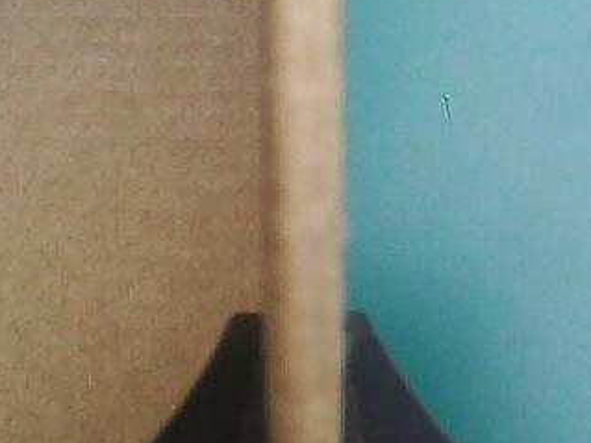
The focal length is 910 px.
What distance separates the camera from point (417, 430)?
0.299 ft

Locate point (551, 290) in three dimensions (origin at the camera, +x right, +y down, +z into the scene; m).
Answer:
(0.102, 0.027, 0.369)

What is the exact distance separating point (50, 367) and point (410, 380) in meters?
0.23

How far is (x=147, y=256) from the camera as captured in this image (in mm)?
158

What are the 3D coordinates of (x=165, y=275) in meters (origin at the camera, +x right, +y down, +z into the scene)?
(-0.022, 0.009, 0.158)

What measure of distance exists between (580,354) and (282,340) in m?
0.31

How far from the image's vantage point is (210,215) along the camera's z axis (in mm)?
156

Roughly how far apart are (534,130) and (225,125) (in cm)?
26.0

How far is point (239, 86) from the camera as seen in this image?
15.1 cm

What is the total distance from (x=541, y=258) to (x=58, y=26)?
26.5cm

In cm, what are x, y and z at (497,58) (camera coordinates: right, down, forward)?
(8.9, -7.2, 39.8)

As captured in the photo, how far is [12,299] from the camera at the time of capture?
16.0 cm

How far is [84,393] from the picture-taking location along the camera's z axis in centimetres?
16.2

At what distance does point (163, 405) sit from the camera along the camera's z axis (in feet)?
0.53

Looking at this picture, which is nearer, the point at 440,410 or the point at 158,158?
the point at 158,158

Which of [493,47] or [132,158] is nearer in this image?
[132,158]

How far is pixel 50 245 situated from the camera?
158mm

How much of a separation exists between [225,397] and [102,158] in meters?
0.07

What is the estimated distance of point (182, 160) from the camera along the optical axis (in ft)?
0.51

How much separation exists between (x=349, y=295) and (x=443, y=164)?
6.9 centimetres
